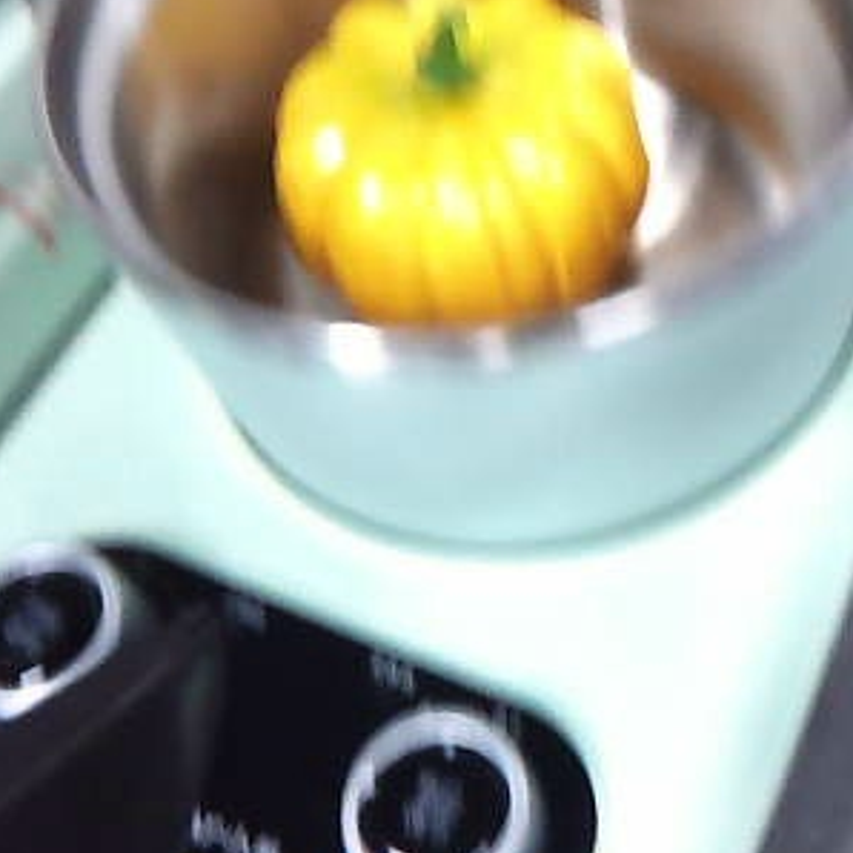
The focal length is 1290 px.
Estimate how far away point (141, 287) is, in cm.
21.1
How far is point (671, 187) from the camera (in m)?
0.288
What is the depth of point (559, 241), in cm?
25.3
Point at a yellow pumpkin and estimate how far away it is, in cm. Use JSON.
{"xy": [459, 156], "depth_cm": 24.9}
